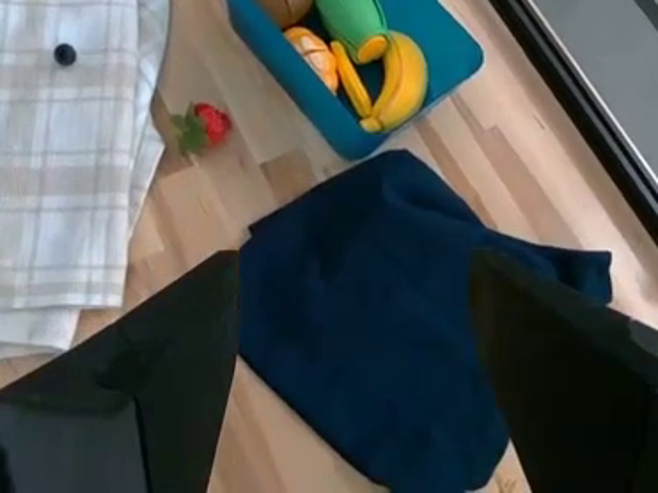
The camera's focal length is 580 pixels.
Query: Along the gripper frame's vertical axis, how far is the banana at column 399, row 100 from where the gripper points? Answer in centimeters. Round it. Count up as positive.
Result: -5
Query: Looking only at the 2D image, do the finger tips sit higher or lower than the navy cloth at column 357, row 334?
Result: higher
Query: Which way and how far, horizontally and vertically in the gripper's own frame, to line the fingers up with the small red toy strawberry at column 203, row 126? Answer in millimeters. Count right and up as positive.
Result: [-86, -57]
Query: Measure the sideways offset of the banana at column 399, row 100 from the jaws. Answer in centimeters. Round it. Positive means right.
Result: 6
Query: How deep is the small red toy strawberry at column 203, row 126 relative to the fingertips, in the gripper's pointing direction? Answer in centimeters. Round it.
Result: 30
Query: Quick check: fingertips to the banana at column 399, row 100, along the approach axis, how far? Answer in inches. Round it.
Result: 14
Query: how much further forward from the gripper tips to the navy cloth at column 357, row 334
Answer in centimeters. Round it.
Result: 24
